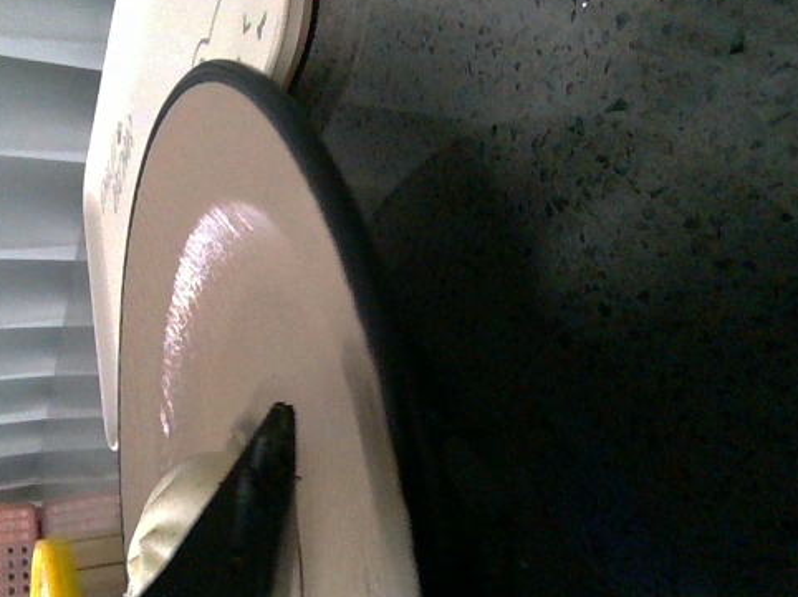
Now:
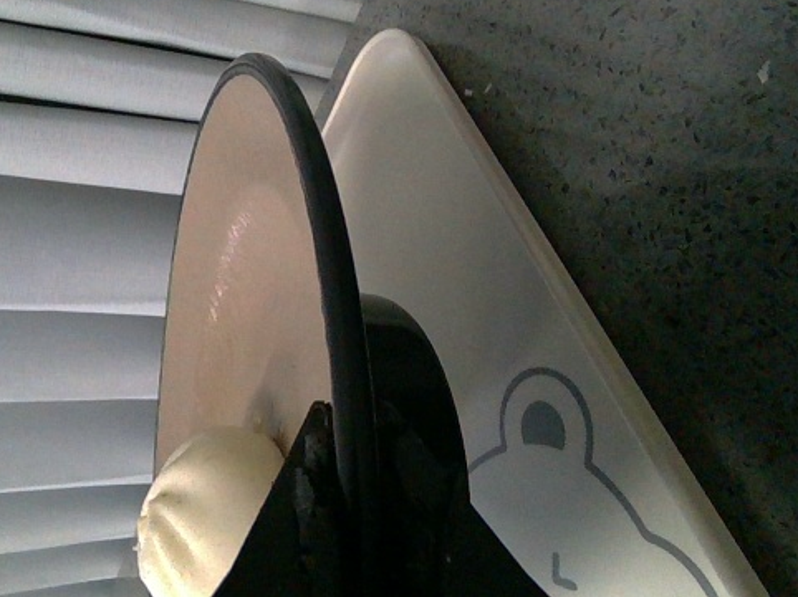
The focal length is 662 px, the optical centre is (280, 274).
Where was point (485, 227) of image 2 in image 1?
out of view
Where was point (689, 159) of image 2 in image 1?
out of view
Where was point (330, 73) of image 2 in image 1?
out of view
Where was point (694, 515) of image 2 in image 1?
out of view
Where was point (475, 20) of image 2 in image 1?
out of view
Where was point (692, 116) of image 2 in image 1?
out of view
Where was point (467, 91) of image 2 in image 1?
out of view
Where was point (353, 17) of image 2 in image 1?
out of view
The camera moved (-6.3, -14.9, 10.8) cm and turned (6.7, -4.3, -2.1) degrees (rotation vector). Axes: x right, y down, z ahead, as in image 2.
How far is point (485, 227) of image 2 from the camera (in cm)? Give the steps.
In image 1: out of view, so can't triangulate
Estimated depth ≈ 21.2 cm
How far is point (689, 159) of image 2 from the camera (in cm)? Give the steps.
In image 1: out of view, so can't triangulate
Estimated depth ≈ 15.1 cm
